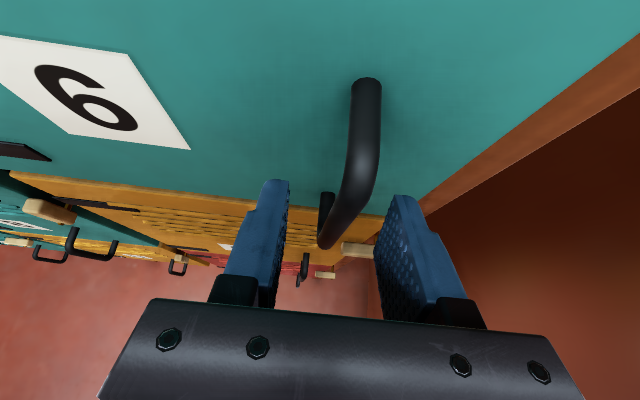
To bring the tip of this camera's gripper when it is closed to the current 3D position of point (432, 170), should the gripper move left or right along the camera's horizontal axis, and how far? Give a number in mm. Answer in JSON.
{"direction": "right", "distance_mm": 50}

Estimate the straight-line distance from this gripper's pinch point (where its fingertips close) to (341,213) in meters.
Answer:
0.04

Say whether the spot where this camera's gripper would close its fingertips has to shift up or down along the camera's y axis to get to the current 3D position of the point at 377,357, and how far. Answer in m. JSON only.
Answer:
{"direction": "down", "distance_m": 0.024}

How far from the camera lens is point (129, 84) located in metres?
0.10

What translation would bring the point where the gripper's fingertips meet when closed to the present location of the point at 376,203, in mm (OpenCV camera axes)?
(32, -7, 63)

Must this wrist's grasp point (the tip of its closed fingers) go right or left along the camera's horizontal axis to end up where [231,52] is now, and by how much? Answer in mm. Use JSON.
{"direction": "left", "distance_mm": 33}

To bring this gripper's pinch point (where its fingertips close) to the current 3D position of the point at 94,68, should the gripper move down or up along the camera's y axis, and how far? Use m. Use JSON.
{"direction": "up", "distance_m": 0.053}

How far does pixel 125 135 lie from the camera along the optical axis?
0.445ft

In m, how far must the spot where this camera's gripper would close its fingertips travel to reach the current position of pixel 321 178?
0.04

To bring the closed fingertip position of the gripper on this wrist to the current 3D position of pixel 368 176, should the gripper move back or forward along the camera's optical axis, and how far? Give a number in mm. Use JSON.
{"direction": "back", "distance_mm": 51}

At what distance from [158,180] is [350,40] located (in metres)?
0.17

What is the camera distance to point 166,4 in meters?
0.07

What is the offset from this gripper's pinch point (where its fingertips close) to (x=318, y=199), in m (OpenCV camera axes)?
(-0.008, -0.009, 0.066)

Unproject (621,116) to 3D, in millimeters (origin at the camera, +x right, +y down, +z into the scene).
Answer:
(311, -86, 288)

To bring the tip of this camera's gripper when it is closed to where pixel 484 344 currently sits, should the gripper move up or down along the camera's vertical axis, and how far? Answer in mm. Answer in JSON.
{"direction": "down", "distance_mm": 24}

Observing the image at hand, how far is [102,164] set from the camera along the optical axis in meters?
0.17

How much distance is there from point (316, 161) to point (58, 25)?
0.333ft

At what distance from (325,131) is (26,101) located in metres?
0.12

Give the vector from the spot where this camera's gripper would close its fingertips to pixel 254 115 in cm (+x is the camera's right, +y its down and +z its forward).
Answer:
(-3.3, -4.3, -1.9)

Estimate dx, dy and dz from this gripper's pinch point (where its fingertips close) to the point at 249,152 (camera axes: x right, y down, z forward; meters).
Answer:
(-0.043, -0.033, 0.011)
